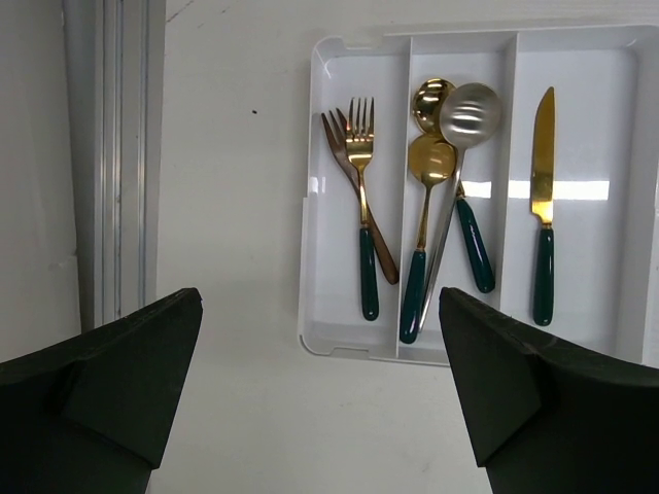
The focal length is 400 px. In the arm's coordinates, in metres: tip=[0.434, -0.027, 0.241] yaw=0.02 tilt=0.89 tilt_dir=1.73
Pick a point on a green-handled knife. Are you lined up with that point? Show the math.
Green-handled knife: at (546, 118)
Going straight down, the gripper lands at: (365, 268)
Gap right in the image ≈ 0.151 m
Gap up in the image ≈ 0.125 m
Image right, in the arm's axes = (cos(yaw), sin(yaw)) = (cos(0.02), sin(0.02)) = (1.000, 0.020)
Image up, in the arm's axes = (-sin(yaw), cos(yaw)) = (-0.020, 1.000)
Move = gap right * image right + gap up * image up = 0.151 * (1.000, 0.020) + 0.125 * (-0.020, 1.000) = (0.148, 0.128) m
New position = tip + move = (0.434, -0.027) + (0.148, 0.128) = (0.582, 0.101) m
Length of the move = sqrt(0.148^2 + 0.128^2) = 0.196 m
Lined up (within 0.02 m)? 0.196 >= 0.02, so no
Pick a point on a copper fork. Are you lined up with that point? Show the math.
Copper fork: at (335, 136)
Going straight down, the gripper lands at: (365, 268)
Gap right in the image ≈ -0.026 m
Gap up in the image ≈ 0.118 m
Image right, in the arm's axes = (cos(yaw), sin(yaw)) = (cos(0.02), sin(0.02)) = (1.000, 0.020)
Image up, in the arm's axes = (-sin(yaw), cos(yaw)) = (-0.020, 1.000)
Move = gap right * image right + gap up * image up = -0.026 * (1.000, 0.020) + 0.118 * (-0.020, 1.000) = (-0.028, 0.117) m
New position = tip + move = (0.434, -0.027) + (-0.028, 0.117) = (0.406, 0.090) m
Length of the move = sqrt((-0.028)^2 + 0.117^2) = 0.120 m
Lined up (within 0.02 m)? 0.120 >= 0.02, so no
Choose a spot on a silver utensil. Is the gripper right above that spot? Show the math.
Silver utensil: at (470, 113)
Going straight down, the gripper lands at: (365, 268)
Gap right in the image ≈ 0.086 m
Gap up in the image ≈ 0.125 m
Image right, in the arm's axes = (cos(yaw), sin(yaw)) = (cos(0.02), sin(0.02)) = (1.000, 0.020)
Image up, in the arm's axes = (-sin(yaw), cos(yaw)) = (-0.020, 1.000)
Move = gap right * image right + gap up * image up = 0.086 * (1.000, 0.020) + 0.125 * (-0.020, 1.000) = (0.083, 0.127) m
New position = tip + move = (0.434, -0.027) + (0.083, 0.127) = (0.517, 0.100) m
Length of the move = sqrt(0.083^2 + 0.127^2) = 0.152 m
Lined up (within 0.02 m)? 0.152 >= 0.02, so no
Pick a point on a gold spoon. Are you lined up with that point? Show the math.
Gold spoon: at (430, 154)
Going straight down, the gripper lands at: (365, 268)
Gap right in the image ≈ 0.056 m
Gap up in the image ≈ 0.097 m
Image right, in the arm's axes = (cos(yaw), sin(yaw)) = (cos(0.02), sin(0.02)) = (1.000, 0.020)
Image up, in the arm's axes = (-sin(yaw), cos(yaw)) = (-0.020, 1.000)
Move = gap right * image right + gap up * image up = 0.056 * (1.000, 0.020) + 0.097 * (-0.020, 1.000) = (0.054, 0.098) m
New position = tip + move = (0.434, -0.027) + (0.054, 0.098) = (0.488, 0.071) m
Length of the move = sqrt(0.054^2 + 0.098^2) = 0.112 m
Lined up (within 0.02 m)? 0.112 >= 0.02, so no
